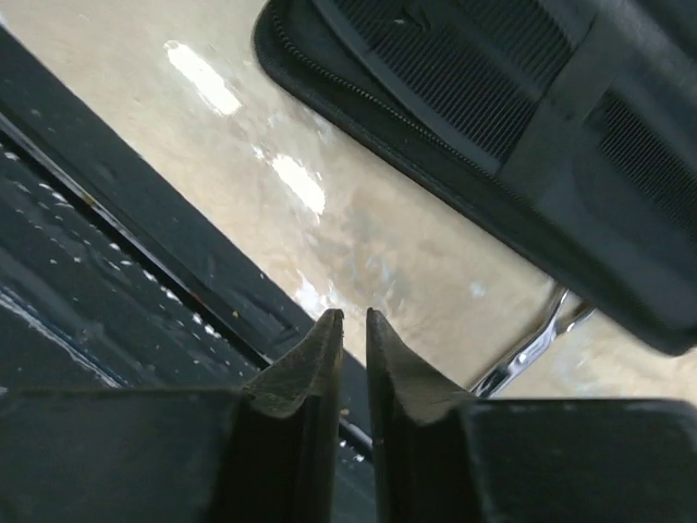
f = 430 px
point (466, 132) camera range - 6.9 inches.
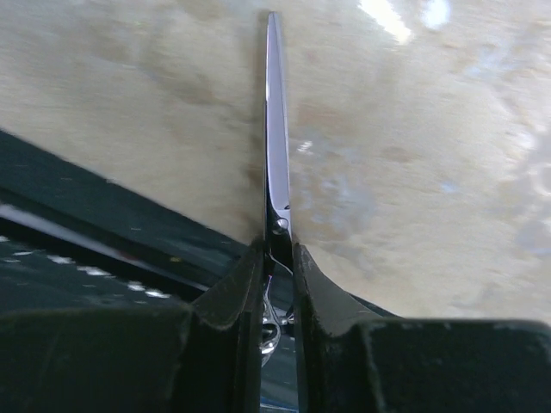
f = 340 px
point (202, 64) camera range - 4.0 inches.
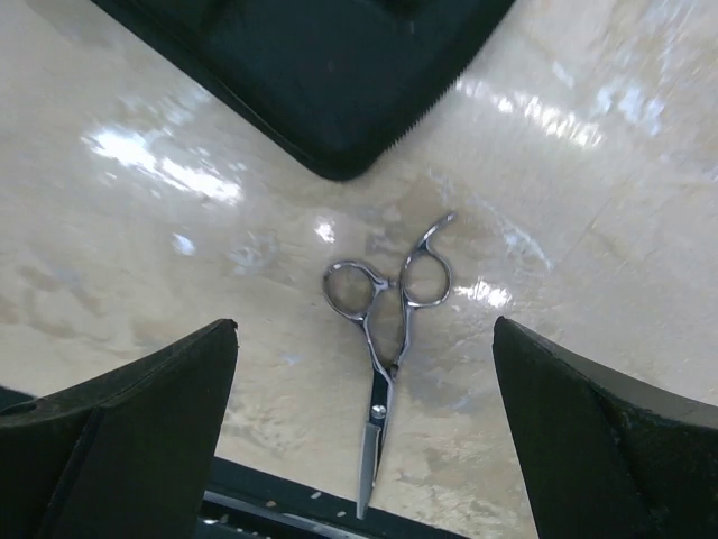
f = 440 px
point (238, 283) camera range - 7.8 inches.
